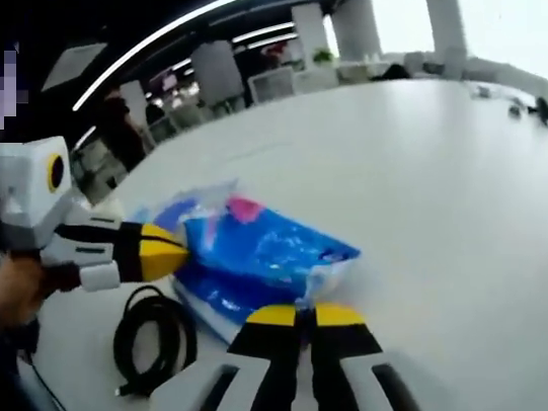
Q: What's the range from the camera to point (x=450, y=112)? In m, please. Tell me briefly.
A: The distance from the camera to point (x=450, y=112) is 0.351 m.
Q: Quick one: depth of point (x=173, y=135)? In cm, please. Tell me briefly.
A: Looking through the camera, point (x=173, y=135) is about 234.7 cm away.
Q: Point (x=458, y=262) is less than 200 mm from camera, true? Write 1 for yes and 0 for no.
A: 1
